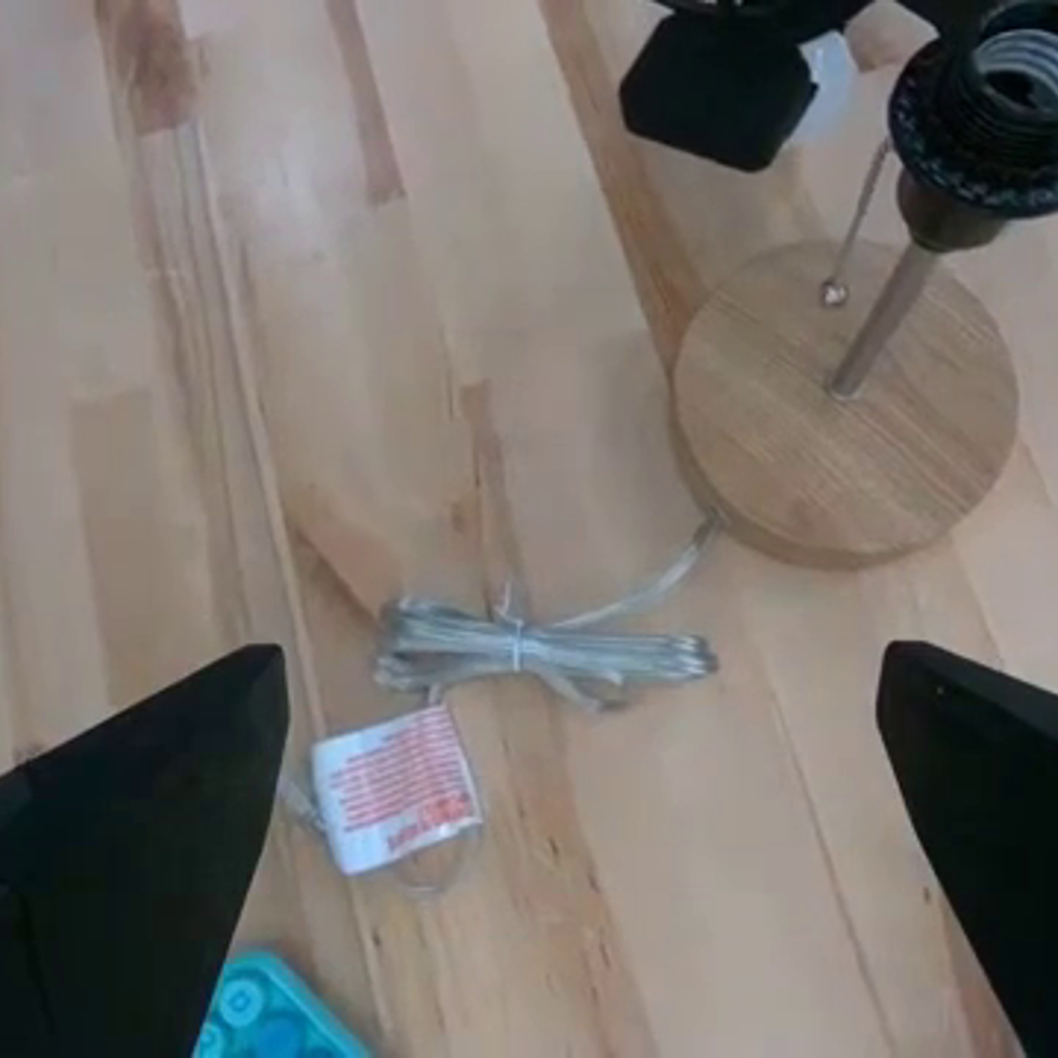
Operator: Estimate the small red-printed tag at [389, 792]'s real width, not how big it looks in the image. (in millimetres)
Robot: 64 mm
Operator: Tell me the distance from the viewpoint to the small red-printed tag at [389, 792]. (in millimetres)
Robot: 380 mm
